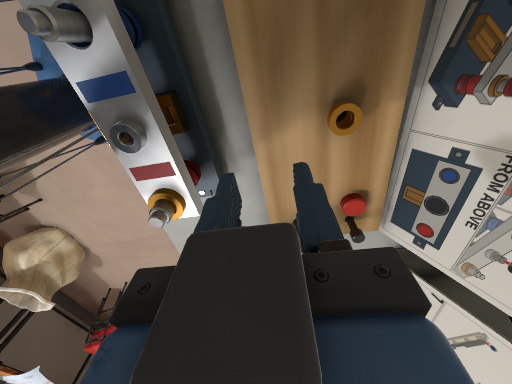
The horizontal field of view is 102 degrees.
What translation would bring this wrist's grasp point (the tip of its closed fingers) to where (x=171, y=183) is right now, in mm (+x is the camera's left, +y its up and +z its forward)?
(87, 1, 36)

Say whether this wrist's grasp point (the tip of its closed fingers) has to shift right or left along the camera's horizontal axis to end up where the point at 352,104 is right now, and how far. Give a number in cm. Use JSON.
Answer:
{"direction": "right", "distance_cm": 7.9}

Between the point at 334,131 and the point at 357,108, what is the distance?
1.04 inches

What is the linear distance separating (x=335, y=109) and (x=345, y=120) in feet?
0.094

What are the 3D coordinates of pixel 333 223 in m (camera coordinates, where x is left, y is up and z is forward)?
(-0.035, -0.014, 0.093)

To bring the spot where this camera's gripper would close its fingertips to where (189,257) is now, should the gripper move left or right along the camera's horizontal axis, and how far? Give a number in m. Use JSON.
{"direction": "left", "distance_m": 0.024}

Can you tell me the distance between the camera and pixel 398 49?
0.179 m

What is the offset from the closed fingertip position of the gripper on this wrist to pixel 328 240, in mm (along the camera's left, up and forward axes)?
(-22, -26, -73)

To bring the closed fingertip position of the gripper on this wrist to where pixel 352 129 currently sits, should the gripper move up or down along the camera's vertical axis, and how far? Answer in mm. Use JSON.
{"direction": "up", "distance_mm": 53}

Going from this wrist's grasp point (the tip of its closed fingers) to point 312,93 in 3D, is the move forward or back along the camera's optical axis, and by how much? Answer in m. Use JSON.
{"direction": "forward", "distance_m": 0.044}

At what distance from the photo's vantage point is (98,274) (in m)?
1.936

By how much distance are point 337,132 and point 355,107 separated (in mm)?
25

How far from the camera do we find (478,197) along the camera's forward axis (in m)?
0.195

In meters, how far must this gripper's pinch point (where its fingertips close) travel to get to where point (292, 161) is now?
0.100

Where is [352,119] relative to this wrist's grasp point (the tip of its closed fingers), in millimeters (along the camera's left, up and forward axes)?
(-85, 63, 39)

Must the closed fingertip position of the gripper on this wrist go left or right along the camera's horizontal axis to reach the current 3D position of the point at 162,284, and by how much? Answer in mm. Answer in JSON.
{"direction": "left", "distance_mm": 41}

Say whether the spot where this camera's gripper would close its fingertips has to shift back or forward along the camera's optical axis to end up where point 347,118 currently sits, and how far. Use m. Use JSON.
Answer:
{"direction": "forward", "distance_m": 0.050}

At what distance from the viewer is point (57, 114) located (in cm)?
58.2

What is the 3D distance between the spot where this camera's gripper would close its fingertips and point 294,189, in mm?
39

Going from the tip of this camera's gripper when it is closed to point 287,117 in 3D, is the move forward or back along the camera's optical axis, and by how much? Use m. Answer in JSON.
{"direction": "forward", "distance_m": 0.059}
